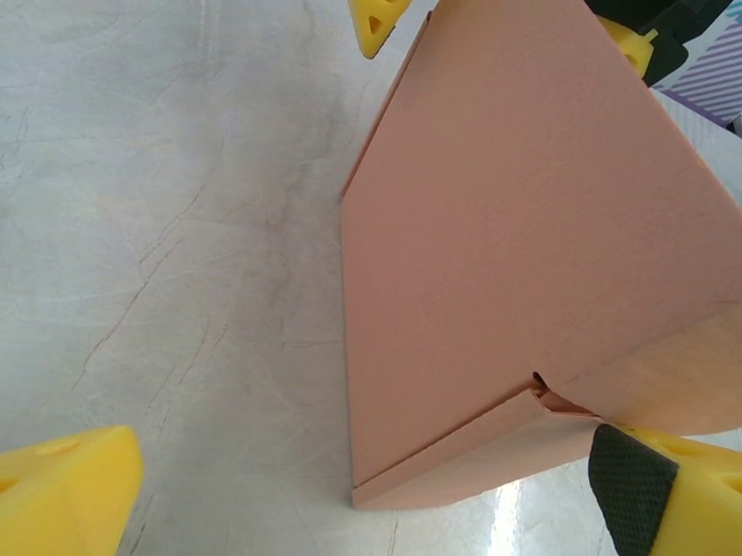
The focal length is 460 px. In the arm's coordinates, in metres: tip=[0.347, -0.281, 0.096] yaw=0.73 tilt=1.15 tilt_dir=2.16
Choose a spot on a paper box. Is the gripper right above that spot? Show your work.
Paper box: pixel (523, 231)
Spot straight below the gripper: (295, 523)
Gap right in the picture ~ 0.029 m
Gap up in the picture ~ 0.044 m
Picture right, in the arm's axes = (cos(yaw), sin(yaw)) = (cos(0.73), sin(0.73)) = (0.745, 0.667)
Picture up, in the arm's axes = (-sin(yaw), cos(yaw)) = (-0.667, 0.745)
Move = gap right * picture right + gap up * picture up = 0.029 * (0.745, 0.667) + 0.044 * (-0.667, 0.745) = (-0.008, 0.052) m
Target = tip + move = (0.347, -0.281) + (-0.008, 0.052) = (0.339, -0.229) m
Distance to move = sqrt((-0.008)**2 + 0.052**2) = 0.053 m
Lined up (within 0.02 m)? 0.053 >= 0.02, so no
